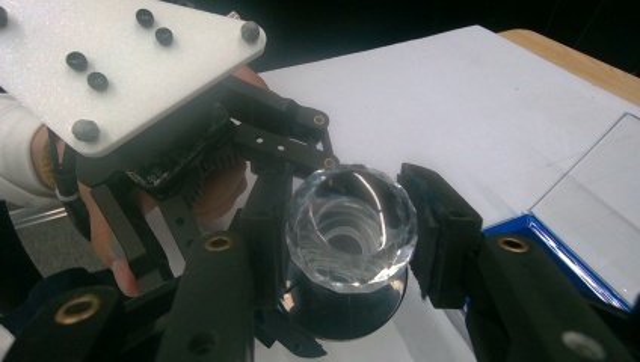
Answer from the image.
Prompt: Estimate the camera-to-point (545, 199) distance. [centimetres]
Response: ~26.3 centimetres.

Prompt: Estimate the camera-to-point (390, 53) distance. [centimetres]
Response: ~45.1 centimetres.

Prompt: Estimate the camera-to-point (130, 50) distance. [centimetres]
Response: ~8.3 centimetres.

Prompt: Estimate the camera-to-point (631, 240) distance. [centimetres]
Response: ~23.3 centimetres.

